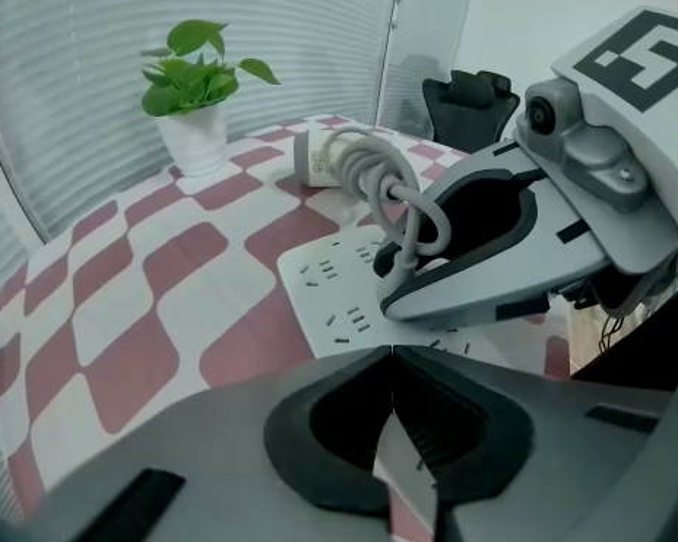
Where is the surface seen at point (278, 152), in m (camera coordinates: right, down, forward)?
(-0.113, -0.202, 0.355)

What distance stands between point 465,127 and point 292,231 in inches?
46.56

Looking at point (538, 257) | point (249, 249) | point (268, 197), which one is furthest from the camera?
point (268, 197)

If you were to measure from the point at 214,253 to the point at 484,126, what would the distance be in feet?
4.566

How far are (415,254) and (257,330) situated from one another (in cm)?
11.9

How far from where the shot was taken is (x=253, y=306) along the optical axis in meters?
0.168

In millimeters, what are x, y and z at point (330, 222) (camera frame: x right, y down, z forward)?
(-9, -50, 230)

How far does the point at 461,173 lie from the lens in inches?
4.24

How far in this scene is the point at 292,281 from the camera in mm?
149

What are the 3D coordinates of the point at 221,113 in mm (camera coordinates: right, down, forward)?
(-178, -212, 256)

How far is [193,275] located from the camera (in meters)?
0.186

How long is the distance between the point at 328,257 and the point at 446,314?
9.3 cm

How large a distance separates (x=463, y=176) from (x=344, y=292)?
0.335 ft

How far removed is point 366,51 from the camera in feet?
1.774

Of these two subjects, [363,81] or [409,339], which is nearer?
[409,339]

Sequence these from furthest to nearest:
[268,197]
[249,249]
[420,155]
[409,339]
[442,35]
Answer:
[442,35] > [420,155] > [268,197] > [249,249] > [409,339]

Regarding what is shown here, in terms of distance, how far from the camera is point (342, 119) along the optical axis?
0.518 m

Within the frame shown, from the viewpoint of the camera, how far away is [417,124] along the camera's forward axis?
1146 mm

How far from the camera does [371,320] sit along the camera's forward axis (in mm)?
127

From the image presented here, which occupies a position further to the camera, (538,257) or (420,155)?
(420,155)

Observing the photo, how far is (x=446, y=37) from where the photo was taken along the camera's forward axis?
30.83 inches

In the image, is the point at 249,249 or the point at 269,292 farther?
the point at 249,249

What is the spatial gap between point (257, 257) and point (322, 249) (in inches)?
2.73
